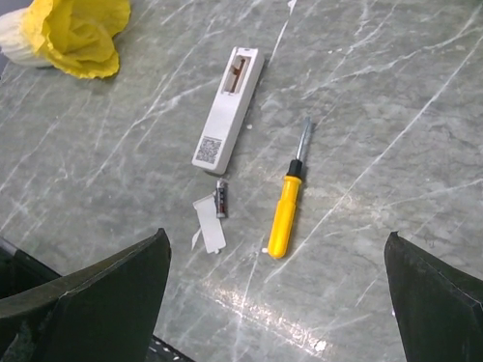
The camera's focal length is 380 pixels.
How far would my fingertips travel in a straight line to get to the screwdriver @ (287, 204)? [centimeters] Answer: approx. 22.6 centimetres
